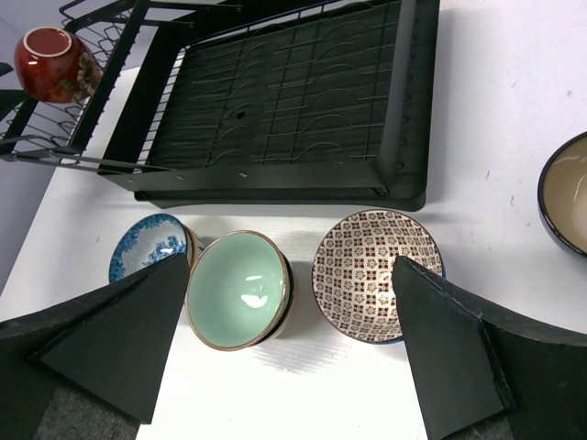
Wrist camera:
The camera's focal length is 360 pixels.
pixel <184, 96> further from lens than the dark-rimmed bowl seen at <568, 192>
Yes.
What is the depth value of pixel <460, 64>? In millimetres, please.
443 millimetres.
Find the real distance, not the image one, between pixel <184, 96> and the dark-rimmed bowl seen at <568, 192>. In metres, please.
0.546 metres.
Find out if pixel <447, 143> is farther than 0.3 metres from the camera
Yes.
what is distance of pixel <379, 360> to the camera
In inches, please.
14.0 inches.
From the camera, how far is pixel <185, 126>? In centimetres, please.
57.5 centimetres.
